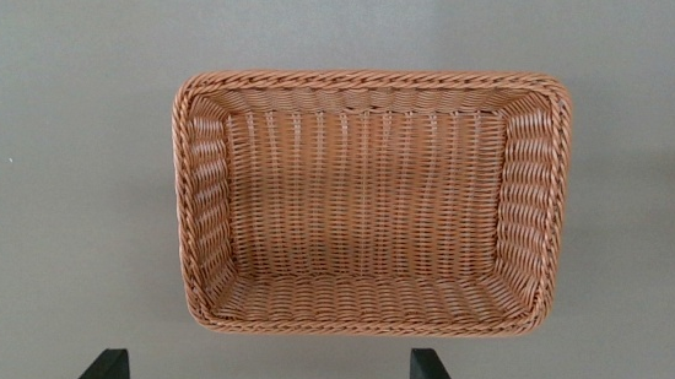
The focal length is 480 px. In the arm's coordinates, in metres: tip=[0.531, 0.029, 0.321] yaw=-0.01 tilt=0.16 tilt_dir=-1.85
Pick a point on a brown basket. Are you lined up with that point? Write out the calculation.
Brown basket: at (355, 201)
Spot straight below the gripper: (304, 165)
Offset right in the picture ≈ 0.050 m
Offset up in the picture ≈ -0.036 m
Picture right, in the arm's axes = (cos(yaw), sin(yaw)) = (cos(-0.01), sin(-0.01)) = (1.000, -0.010)
Picture up, in the arm's axes = (-sin(yaw), cos(yaw)) = (0.010, 1.000)
Move = offset right × picture right + offset up × picture up = 0.050 × (1.000, -0.010) + (-0.036) × (0.010, 1.000) = (0.050, -0.036) m
New position = tip + move = (0.531, 0.029) + (0.050, -0.036) = (0.581, -0.007) m
Length of the move = √(0.050² + (-0.036)²) = 0.062 m
Lined up (within 0.02 m)? 0.062 ≥ 0.02, so no
